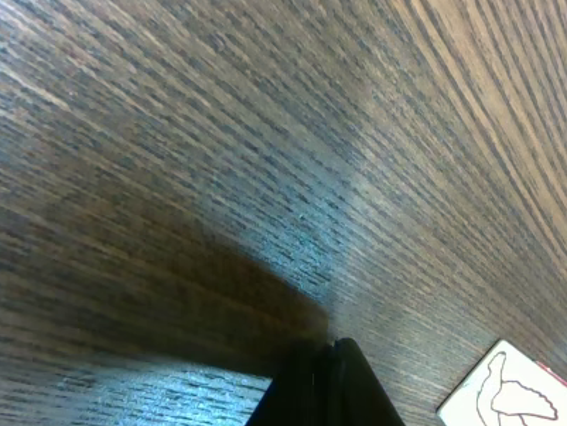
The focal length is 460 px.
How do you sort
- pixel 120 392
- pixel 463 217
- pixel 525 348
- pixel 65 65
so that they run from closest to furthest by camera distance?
1. pixel 65 65
2. pixel 120 392
3. pixel 463 217
4. pixel 525 348

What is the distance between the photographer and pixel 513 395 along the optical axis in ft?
0.406

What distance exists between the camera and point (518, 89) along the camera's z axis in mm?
95

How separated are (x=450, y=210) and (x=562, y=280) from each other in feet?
0.220

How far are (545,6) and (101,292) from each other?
0.100 m

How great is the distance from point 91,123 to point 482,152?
7.8 cm

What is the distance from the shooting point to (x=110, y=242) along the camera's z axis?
7.0 centimetres

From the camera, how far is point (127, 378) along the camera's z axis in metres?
0.081

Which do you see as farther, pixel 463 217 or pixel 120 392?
pixel 463 217

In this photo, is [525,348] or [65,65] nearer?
[65,65]

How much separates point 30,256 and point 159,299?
20 mm

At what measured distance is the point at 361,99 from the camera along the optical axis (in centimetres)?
7.9

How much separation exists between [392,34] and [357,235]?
0.038 metres

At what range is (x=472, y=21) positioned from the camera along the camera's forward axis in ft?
0.272

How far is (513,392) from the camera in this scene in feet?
0.407

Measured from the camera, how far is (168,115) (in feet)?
0.218

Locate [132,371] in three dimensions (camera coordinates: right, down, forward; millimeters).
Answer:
(-25, 27, 81)

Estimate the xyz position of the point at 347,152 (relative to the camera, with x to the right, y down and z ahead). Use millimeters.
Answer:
(12, -11, 82)

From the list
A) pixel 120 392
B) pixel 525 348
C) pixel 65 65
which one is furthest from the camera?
pixel 525 348

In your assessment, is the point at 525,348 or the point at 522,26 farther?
the point at 525,348

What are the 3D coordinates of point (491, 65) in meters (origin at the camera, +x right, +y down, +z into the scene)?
(0.043, -0.030, 0.089)

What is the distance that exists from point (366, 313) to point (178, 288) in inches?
1.74

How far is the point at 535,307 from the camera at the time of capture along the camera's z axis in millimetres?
137
